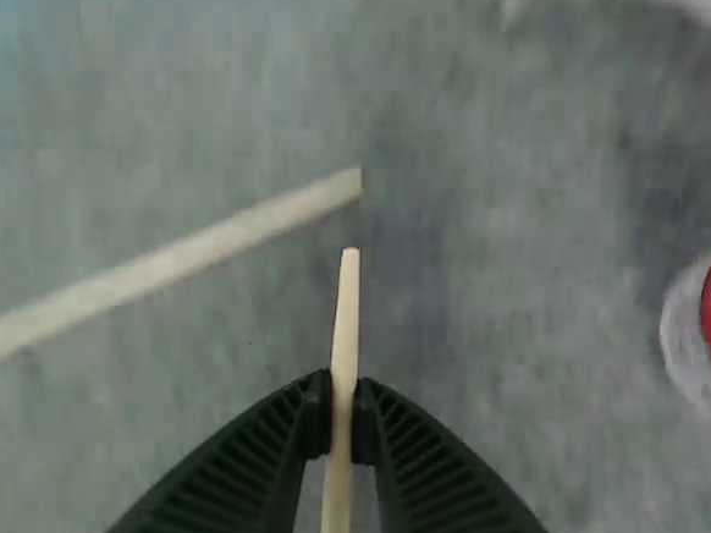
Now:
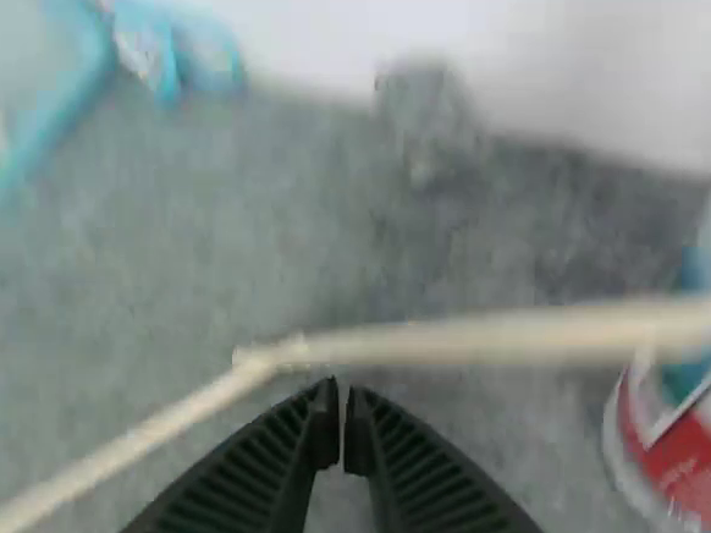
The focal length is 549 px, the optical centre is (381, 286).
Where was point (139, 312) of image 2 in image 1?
[175, 122]
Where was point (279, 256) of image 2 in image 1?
[335, 81]
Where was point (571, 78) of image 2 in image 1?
out of view
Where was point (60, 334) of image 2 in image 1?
[85, 134]
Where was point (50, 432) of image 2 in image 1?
[76, 236]
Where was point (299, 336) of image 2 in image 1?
[352, 174]
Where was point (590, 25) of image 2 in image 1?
out of view
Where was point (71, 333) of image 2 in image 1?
[97, 134]
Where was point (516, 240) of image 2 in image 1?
[603, 100]
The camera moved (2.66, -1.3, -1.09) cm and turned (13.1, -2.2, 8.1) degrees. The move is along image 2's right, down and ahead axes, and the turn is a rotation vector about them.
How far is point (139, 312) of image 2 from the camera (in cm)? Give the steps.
Match in image 1: (175, 122)
Lens distortion: small
Corrected for the turn = (175, 122) rotated by (-13.1, 2.2, -8.1) degrees = (194, 280)
Disparity in x = 194 - 139 = 55 px
Pixels from centre = 194 - 381 = -187 px
Depth = (focal length * move right - pixels from centre * move ahead) / disparity = (549 * 2.66 - (-187) * (-1.09)) / 55 = (1460.34 - 203.83) / 55 = 1256.51 / 55 = 22.8 cm
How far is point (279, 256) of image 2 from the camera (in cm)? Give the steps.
Match in image 1: (335, 81)
Lens distortion: small
Corrected for the turn = (335, 81) rotated by (-13.1, 2.2, -8.1) degrees = (340, 221)
Disparity in x = 340 - 279 = 61 px
Pixels from centre = 340 - 381 = -41 px
Depth = (focal length * move right - pixels from centre * move ahead) / disparity = (549 * 2.66 - (-41) * (-1.09)) / 61 = (1460.34 - 44.69) / 61 = 1415.65 / 61 = 23.2 cm
